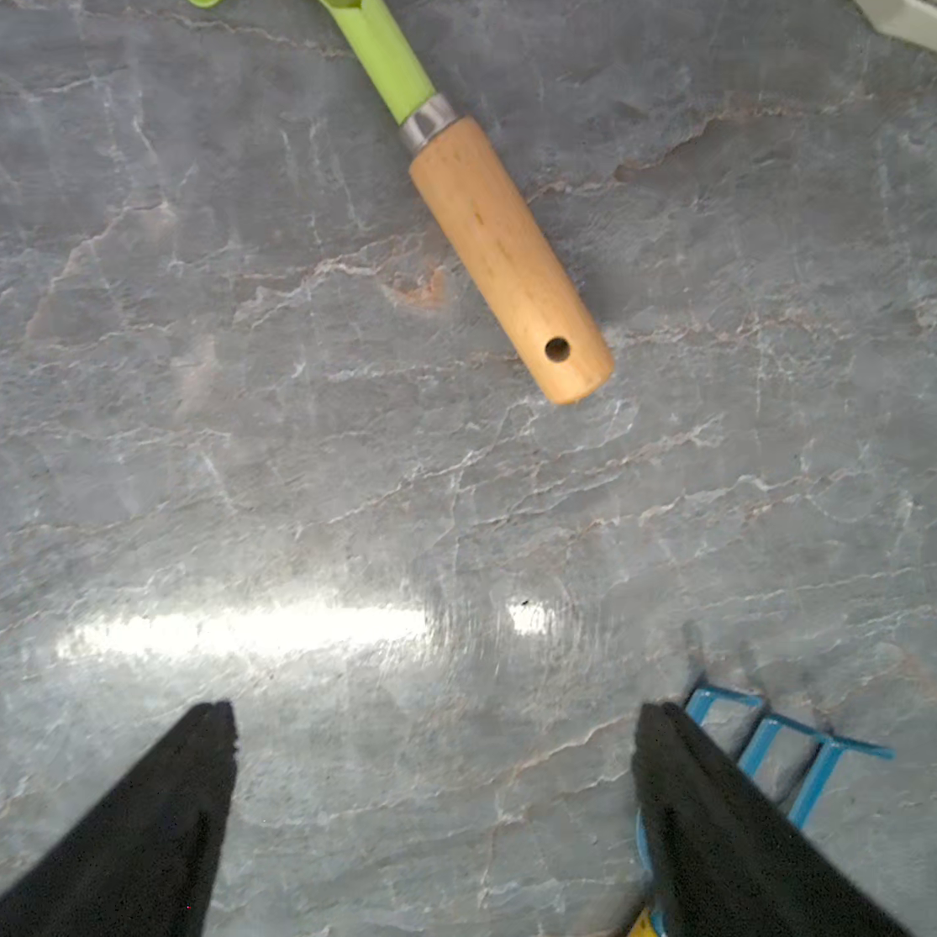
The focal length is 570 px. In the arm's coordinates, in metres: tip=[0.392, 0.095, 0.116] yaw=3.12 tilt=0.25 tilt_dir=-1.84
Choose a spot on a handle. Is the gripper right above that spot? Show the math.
Handle: pixel (456, 171)
Spot straight below the gripper: (415, 506)
Error right in the image ≈ 0.011 m
Error up in the image ≈ 0.097 m
Image right, in the arm's axes = (cos(yaw), sin(yaw)) = (cos(3.12), sin(3.12)) = (-1.000, 0.022)
Image up, in the arm's axes = (-sin(yaw), cos(yaw)) = (-0.022, -1.000)
Move = error right × image right + error up × image up = 0.011 × (-1.000, 0.022) + 0.097 × (-0.022, -1.000) = (-0.013, -0.097) m
Target = tip + move = (0.392, 0.095) + (-0.013, -0.097) = (0.379, -0.002) m
Distance to move = √((-0.013)² + (-0.097)²) = 0.098 m
Lined up (within 0.02 m)? 0.098 ≥ 0.02, so no
